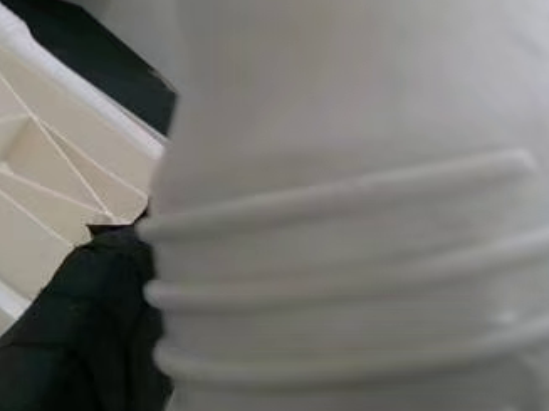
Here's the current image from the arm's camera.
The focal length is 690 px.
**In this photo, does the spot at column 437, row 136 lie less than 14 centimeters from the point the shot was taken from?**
yes

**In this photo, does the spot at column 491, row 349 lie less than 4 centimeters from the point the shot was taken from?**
no

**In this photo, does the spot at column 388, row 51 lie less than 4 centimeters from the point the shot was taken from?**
no

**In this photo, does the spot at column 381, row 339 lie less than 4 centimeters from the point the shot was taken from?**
no

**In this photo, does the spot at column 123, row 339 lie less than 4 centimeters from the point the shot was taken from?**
no

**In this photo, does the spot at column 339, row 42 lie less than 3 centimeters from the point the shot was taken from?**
no

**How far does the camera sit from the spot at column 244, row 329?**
6.4 centimeters

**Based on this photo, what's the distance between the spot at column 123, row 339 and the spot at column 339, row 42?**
4.0 centimeters

